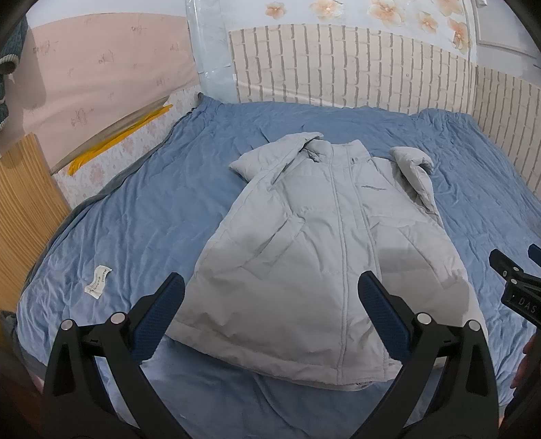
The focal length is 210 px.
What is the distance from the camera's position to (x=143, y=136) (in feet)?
2.601

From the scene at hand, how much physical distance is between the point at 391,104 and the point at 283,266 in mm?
1258

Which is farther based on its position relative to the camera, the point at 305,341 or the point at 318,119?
the point at 318,119

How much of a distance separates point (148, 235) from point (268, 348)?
1.355 ft

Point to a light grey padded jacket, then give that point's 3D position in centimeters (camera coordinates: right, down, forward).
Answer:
(317, 250), at (8.1, 5.4, 35.7)

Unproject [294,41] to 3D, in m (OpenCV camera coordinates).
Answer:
(0.144, -1.061, 0.923)

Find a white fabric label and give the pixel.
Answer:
(97,282)

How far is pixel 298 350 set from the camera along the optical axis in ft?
0.738

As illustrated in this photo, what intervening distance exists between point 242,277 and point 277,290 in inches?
2.12

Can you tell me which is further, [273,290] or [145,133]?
[145,133]

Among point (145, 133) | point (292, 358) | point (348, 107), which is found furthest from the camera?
point (348, 107)

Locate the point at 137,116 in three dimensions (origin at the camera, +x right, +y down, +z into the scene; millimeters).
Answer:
(-612, -471, 741)

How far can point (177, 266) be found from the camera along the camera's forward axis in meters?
0.401

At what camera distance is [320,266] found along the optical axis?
330 mm

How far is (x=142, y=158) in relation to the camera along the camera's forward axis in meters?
0.778

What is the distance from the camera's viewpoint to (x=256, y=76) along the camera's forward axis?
1.129 metres

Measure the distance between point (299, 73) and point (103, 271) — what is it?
1.351 m

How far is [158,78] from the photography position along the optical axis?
2.618 feet

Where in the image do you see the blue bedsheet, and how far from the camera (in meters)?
[140, 215], 0.535 meters

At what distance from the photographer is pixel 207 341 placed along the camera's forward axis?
232 millimetres

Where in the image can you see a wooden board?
[23,209]
